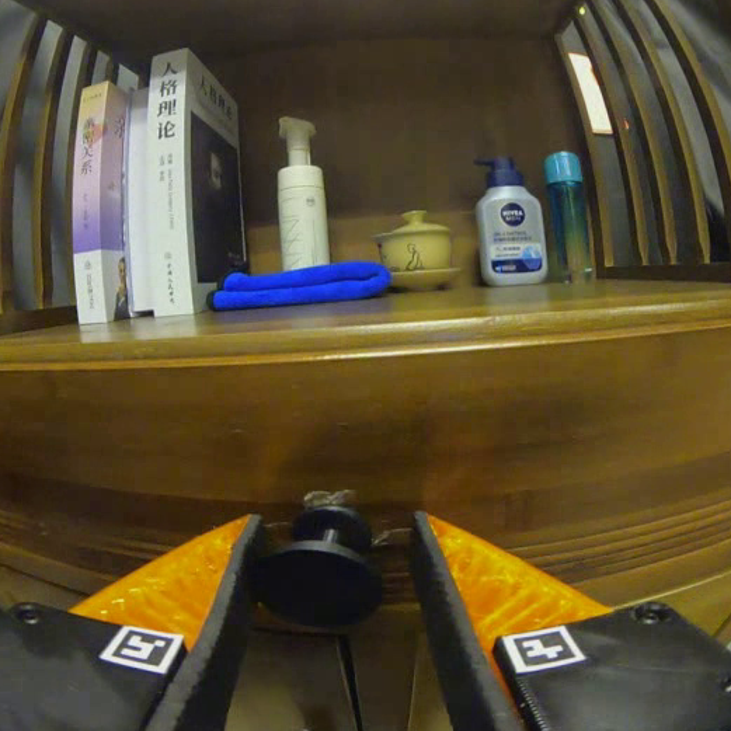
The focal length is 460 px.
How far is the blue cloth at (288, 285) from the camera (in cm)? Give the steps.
Physical size ≈ 13.3 cm
Edges: (214, 292), (388, 277)
Apparent size = √((388 - 214)² + (292 - 277)²) = 175 px
Depth = focal length · physical size / apparent size = 460 · 13.3 / 175 = 35.0 cm
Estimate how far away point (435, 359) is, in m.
0.146
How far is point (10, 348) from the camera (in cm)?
18.2
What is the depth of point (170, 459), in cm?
16.2
